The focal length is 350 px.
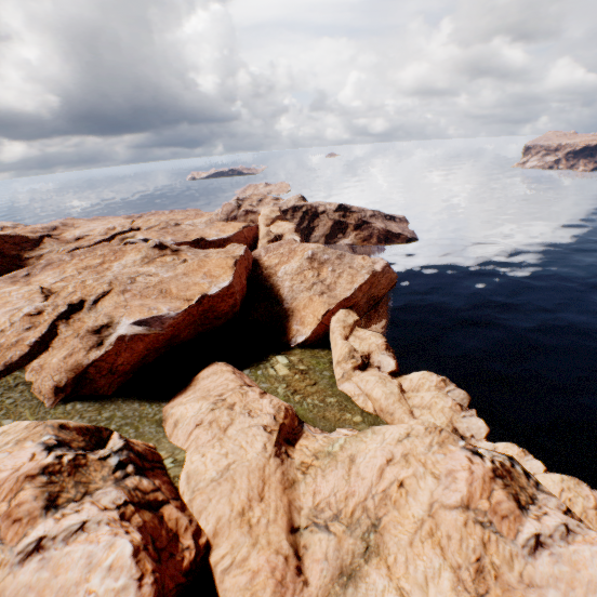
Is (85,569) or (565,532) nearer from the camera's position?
(85,569)

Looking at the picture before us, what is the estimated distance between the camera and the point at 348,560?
1908 centimetres

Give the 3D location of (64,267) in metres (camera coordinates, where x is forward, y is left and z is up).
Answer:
(57.41, 37.27, 4.85)

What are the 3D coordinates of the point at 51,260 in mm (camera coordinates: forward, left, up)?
(59103, 40409, 6225)

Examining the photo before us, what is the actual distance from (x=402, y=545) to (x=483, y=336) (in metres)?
37.3

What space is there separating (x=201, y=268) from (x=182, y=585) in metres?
38.2

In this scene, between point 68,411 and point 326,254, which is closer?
point 68,411

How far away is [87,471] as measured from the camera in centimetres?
1989

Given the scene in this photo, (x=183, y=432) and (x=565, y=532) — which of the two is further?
(x=183, y=432)

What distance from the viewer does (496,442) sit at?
30.7m

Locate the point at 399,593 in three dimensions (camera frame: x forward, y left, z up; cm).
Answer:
(1729, -526, -1523)

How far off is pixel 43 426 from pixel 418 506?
76.1 feet

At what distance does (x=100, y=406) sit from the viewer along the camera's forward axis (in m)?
32.3

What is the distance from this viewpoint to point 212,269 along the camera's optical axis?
4951 cm

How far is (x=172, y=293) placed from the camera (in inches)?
1796

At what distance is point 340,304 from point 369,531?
1275 inches

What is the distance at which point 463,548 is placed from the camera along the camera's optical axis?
18.2 meters

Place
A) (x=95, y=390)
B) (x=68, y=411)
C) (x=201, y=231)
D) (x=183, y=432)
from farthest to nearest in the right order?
(x=201, y=231), (x=95, y=390), (x=68, y=411), (x=183, y=432)

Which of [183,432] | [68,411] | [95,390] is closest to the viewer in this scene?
[183,432]

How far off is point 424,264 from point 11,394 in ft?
229

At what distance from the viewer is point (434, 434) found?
2320cm

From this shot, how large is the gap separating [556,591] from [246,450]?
1938cm

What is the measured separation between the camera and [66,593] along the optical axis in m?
15.4
